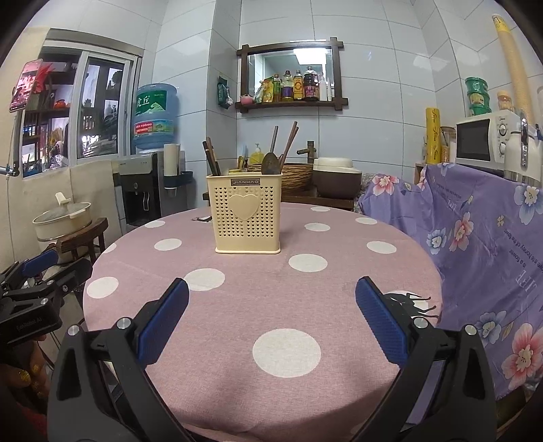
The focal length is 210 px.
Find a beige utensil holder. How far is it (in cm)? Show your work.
Pixel: (246, 210)
Edges: (211, 212), (279, 213)
Apparent size = √((279 − 211)² + (213 − 212)²) = 68 px
Real size ≈ 13.0 cm
Distance from the camera = focal length × real size / apparent size = 210 × 13.0 / 68 = 40.1 cm
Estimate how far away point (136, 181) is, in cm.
95.7
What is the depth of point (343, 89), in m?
1.15
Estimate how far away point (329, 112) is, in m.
1.23
